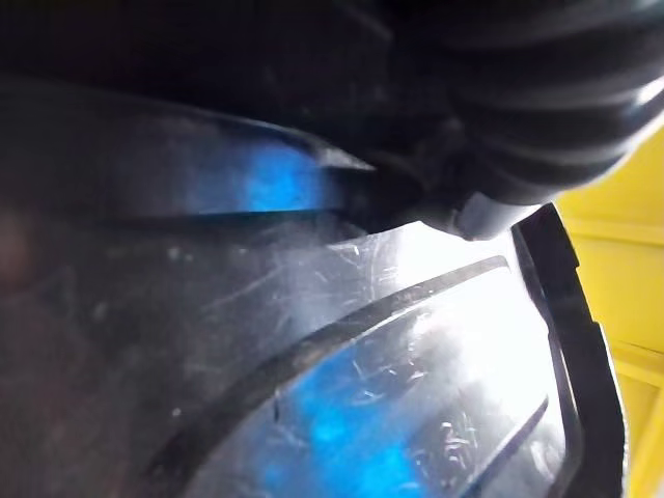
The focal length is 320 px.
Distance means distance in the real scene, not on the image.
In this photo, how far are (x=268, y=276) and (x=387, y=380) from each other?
41mm

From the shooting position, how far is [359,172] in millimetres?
88

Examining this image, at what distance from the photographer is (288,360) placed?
7.0 cm

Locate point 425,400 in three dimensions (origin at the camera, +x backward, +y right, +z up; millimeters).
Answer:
(-91, 24, -37)

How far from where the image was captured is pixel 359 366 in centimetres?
7.9

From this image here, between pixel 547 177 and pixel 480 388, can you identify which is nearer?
pixel 547 177

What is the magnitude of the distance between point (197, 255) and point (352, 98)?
45 millimetres

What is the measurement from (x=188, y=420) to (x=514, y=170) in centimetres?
7.8

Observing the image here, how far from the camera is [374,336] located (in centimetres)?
8.4

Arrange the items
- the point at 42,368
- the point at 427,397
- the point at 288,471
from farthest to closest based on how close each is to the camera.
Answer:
the point at 427,397
the point at 288,471
the point at 42,368

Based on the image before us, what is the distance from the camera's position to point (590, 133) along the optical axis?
0.163ft

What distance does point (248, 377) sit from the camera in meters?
0.07

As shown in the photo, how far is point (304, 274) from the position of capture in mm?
77

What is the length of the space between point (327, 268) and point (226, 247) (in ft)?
0.08

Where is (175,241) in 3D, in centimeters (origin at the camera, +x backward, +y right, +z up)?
(-6.2, -3.1, 0.5)

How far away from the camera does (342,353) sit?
0.08 m

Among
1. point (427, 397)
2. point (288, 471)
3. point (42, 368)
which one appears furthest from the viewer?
point (427, 397)

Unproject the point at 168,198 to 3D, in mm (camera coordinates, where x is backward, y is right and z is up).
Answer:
(-62, -33, 13)

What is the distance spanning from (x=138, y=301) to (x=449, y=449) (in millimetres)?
94

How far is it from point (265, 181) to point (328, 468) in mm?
66

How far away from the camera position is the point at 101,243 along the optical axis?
0.06m

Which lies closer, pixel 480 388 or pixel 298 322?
pixel 298 322
